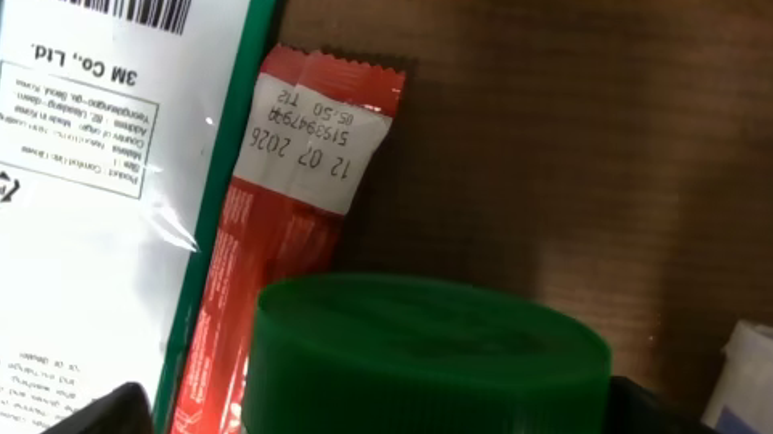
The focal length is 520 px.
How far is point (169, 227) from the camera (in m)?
0.121
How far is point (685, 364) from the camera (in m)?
0.137
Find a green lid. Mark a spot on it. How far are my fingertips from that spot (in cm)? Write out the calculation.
Where the fingertips would meet: at (363, 428), depth ≈ 9.5 cm
Green lid: at (425, 391), depth ≈ 6.9 cm
Forward = object depth - fingertip depth = 6.9 - 9.5 = -2.6 cm
Right of the fingertips ≈ 0.8 cm
Down from the fingertips ≈ -1.4 cm
Total distance = √(forward² + right² + down²) = √((-2.6)² + 0.8² + (-1.4)²) = 3.1 cm
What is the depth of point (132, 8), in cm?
11.1
